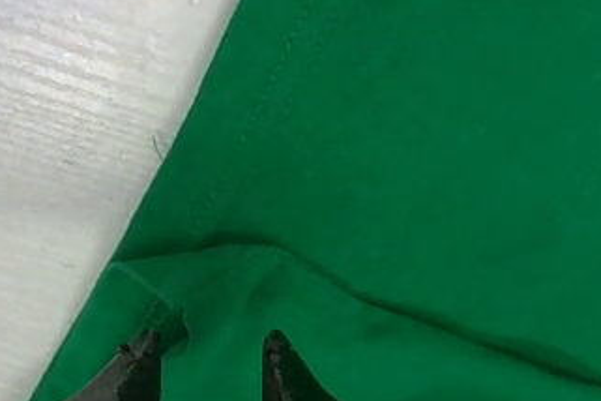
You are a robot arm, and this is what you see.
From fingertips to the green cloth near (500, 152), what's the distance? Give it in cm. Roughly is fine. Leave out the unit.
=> 9
